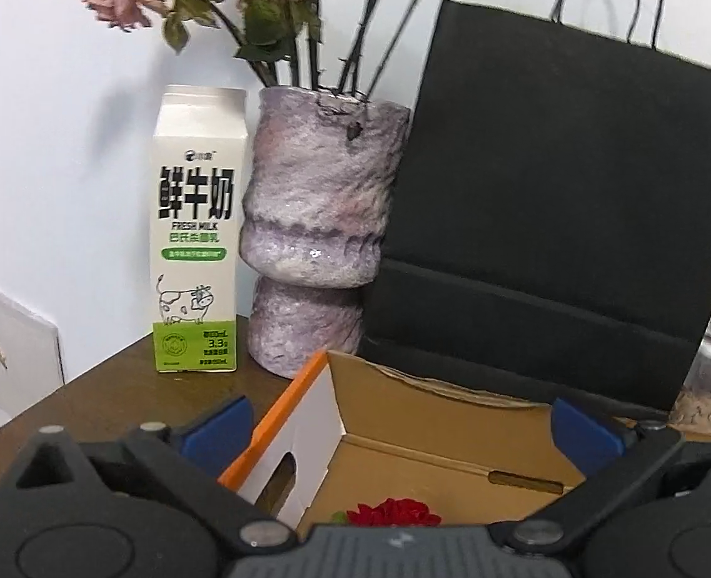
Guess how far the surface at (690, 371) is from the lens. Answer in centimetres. ~30.9 cm
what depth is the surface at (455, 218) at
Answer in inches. ~12.8 in
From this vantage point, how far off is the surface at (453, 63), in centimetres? ~29.8 cm
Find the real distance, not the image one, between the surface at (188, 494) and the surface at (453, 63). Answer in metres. ~0.313 m
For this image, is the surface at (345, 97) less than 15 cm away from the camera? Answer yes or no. no
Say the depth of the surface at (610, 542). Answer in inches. ~2.0 in
